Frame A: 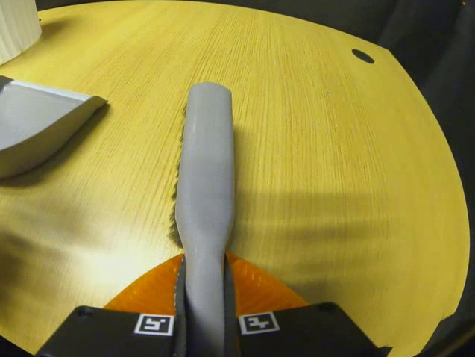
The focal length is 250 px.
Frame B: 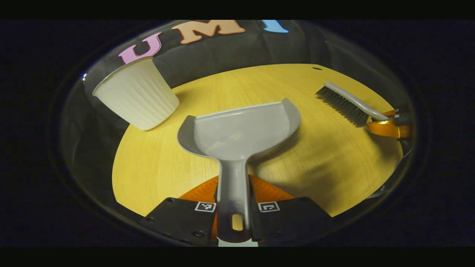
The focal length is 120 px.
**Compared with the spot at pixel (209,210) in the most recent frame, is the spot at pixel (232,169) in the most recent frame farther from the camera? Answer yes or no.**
yes

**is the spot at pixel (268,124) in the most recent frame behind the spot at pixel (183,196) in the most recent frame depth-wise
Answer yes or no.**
yes

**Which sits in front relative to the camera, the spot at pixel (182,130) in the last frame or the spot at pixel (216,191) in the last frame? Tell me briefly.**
Should be the spot at pixel (216,191) in the last frame.

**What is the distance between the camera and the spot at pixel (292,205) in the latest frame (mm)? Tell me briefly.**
65 mm or so.

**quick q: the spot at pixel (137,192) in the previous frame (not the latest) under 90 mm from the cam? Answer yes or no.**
no

